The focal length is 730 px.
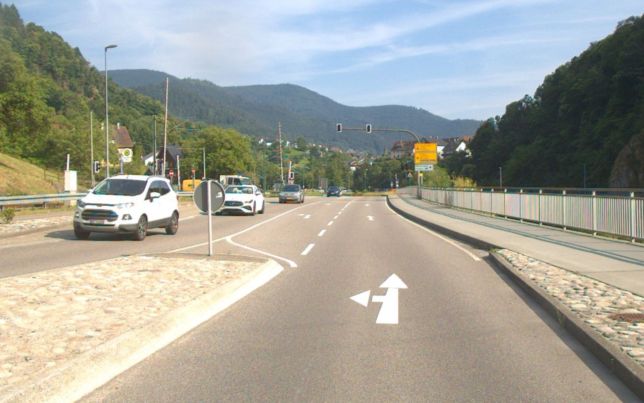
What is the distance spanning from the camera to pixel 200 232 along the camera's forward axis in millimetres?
22133

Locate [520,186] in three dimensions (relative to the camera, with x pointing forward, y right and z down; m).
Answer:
(26.47, 7.22, -0.51)

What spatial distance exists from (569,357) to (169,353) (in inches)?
142

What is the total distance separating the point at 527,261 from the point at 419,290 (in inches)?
135

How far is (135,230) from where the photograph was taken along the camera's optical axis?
19.3 m

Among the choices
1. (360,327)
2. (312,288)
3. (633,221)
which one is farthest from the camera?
(633,221)

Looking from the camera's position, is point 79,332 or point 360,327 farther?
point 360,327

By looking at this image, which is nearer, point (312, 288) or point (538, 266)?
point (312, 288)

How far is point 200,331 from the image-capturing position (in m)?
7.53

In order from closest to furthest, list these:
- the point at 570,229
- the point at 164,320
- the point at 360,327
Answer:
1. the point at 164,320
2. the point at 360,327
3. the point at 570,229

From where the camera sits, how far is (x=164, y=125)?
75703 mm

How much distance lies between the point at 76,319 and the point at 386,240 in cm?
1400

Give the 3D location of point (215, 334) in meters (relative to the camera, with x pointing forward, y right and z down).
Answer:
(7.29, -1.04, 1.24)

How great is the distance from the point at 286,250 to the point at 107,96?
1006 inches

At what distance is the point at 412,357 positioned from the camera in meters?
6.55

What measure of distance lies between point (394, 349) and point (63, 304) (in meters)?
3.60

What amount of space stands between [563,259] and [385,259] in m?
3.57

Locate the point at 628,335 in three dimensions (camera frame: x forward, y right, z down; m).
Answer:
(6.94, 2.92, 1.21)

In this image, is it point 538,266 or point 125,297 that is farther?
point 538,266

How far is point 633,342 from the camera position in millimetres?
6606

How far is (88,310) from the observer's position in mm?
7563

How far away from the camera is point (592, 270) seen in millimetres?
11995

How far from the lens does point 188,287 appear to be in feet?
31.2
